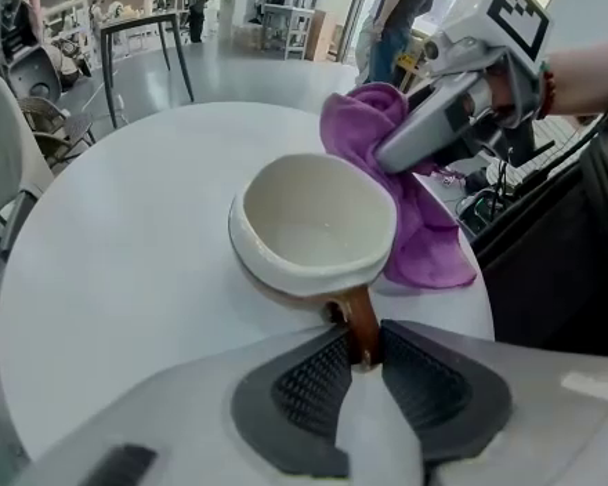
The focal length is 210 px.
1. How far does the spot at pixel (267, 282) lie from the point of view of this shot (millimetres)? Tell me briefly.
Close to 113 mm.
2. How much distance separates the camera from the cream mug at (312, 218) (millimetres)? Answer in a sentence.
It's roughly 147 mm from the lens.
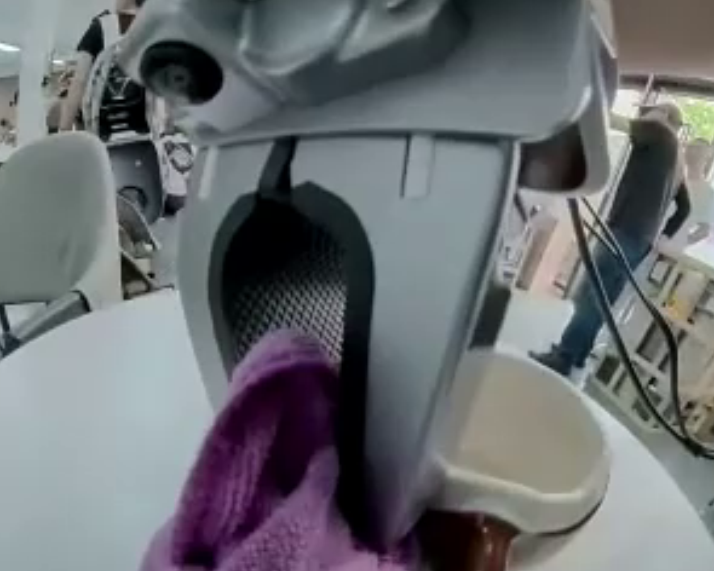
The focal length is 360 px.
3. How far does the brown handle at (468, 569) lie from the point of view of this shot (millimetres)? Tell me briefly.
Close to 71 mm.
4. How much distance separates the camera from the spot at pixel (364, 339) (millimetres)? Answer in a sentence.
It's roughly 103 mm from the lens.
